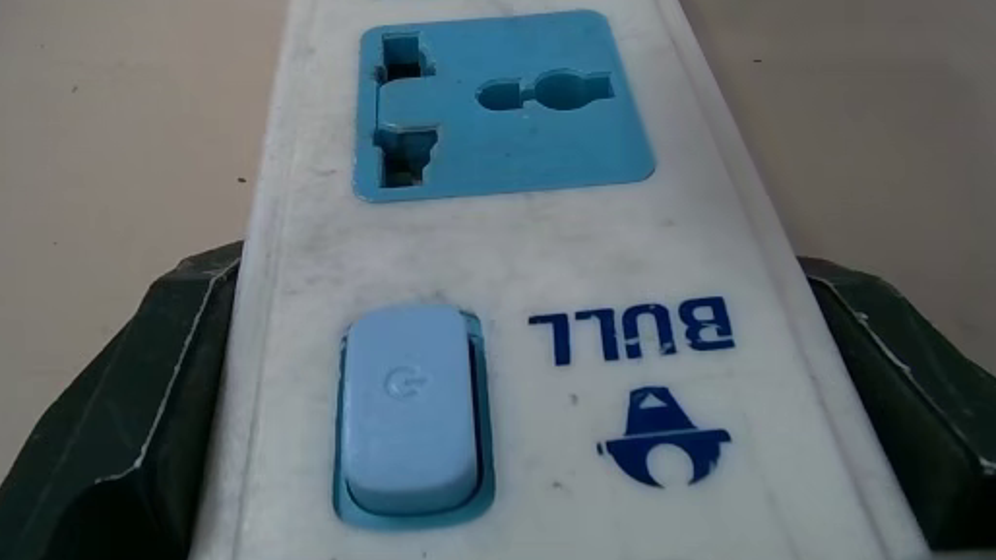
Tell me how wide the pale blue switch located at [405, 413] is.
1.1 centimetres.
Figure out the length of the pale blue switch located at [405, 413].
1.7 centimetres.
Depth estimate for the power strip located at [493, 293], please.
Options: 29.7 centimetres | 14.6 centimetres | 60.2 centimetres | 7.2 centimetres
7.2 centimetres
